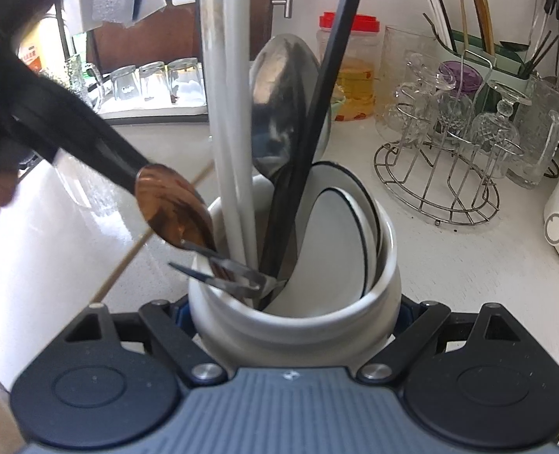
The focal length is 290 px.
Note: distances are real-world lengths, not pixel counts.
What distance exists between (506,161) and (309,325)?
350 millimetres

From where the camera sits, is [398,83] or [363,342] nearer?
[363,342]

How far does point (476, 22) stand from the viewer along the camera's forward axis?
297 millimetres

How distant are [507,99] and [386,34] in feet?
0.684

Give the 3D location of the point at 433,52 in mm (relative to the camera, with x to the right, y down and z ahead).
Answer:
(217, -247, 308)

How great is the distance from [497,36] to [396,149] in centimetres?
32.1

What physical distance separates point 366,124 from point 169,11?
0.387 m

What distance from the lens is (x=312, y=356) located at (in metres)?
0.080

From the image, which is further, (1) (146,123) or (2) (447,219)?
(1) (146,123)

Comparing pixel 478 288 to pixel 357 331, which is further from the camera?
pixel 478 288

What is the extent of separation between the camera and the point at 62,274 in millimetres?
223

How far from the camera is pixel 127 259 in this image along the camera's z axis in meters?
0.239

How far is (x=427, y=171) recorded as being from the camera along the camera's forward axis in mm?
319

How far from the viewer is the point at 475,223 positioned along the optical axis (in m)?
0.255

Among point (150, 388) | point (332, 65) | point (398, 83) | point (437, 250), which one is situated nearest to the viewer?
point (150, 388)

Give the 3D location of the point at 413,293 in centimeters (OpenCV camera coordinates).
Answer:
(10.8, 5.5, 21.0)

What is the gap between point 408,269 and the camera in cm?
22.6

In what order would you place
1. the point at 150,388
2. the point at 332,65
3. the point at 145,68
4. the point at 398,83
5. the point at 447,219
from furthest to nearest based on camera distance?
the point at 145,68
the point at 398,83
the point at 447,219
the point at 332,65
the point at 150,388

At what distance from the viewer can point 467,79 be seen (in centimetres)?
23.3

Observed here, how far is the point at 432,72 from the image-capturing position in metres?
0.245

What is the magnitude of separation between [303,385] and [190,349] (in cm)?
2.9

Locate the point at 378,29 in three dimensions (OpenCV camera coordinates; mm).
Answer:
(144, -291, 331)

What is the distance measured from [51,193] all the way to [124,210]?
158mm
